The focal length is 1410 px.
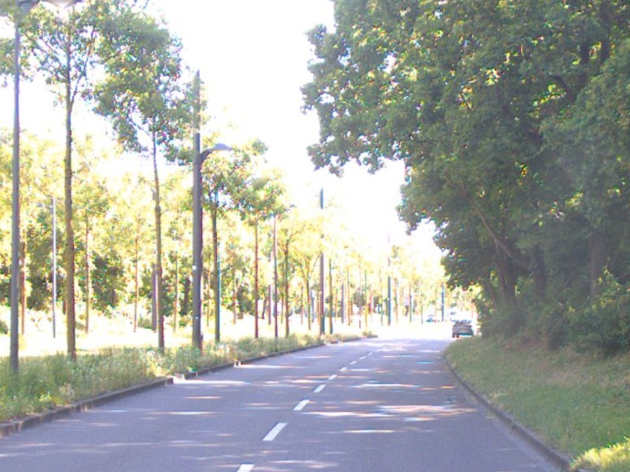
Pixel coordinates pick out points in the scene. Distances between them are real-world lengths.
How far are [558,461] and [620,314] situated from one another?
34.2ft

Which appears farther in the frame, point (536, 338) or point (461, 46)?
point (536, 338)

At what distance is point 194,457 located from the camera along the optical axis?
603 inches

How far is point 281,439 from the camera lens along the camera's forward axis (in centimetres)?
1772

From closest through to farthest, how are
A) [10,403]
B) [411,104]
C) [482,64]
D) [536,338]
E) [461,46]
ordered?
[10,403] < [482,64] < [461,46] < [411,104] < [536,338]

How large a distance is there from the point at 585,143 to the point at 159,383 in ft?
35.9

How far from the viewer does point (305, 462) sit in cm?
1500

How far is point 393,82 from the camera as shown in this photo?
38.8 meters

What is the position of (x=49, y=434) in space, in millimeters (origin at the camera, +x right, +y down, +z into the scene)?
(-3443, 2448, 18297)

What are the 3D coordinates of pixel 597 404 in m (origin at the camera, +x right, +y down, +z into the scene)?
(3.73, 2.12, 18.35)

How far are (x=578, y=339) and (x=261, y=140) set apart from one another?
22549mm

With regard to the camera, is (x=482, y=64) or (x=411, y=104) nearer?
(x=482, y=64)

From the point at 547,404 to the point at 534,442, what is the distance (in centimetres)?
236

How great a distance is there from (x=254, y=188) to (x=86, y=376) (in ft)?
79.1

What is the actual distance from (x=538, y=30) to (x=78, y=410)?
10370 mm

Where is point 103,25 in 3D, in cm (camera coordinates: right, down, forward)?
(-374, -354, 2532)

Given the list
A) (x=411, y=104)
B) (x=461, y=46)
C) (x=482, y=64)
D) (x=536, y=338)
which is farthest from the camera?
(x=536, y=338)

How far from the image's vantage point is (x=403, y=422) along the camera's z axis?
810 inches

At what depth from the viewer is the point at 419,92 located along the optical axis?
107 feet

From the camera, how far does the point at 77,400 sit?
74.4ft

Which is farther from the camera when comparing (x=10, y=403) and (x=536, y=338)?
(x=536, y=338)

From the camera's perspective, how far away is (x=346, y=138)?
39179 mm

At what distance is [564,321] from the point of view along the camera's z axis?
32.0 meters
